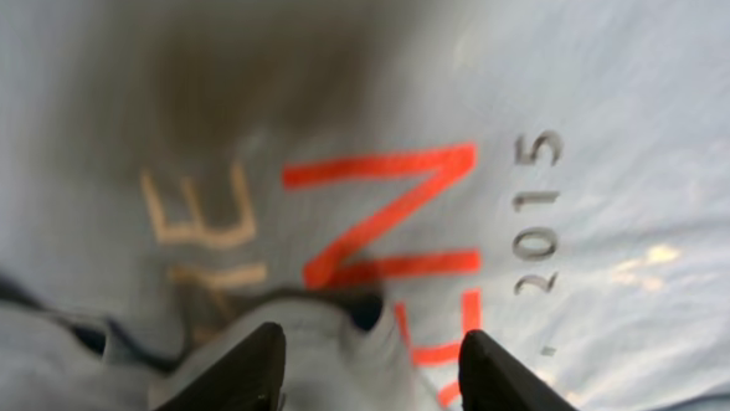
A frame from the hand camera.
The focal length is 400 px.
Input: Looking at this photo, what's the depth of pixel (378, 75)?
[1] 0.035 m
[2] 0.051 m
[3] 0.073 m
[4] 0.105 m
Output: [4] 0.105 m
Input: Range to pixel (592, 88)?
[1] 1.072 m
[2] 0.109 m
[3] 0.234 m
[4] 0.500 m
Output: [2] 0.109 m
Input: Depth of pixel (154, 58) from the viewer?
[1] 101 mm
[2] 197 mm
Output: [1] 101 mm
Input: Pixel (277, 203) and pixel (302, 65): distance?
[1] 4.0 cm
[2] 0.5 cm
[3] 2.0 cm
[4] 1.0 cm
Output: [1] 4.0 cm
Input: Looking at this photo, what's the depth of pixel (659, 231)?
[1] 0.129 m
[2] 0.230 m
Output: [1] 0.129 m
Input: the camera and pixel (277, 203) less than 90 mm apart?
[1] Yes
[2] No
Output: [2] No
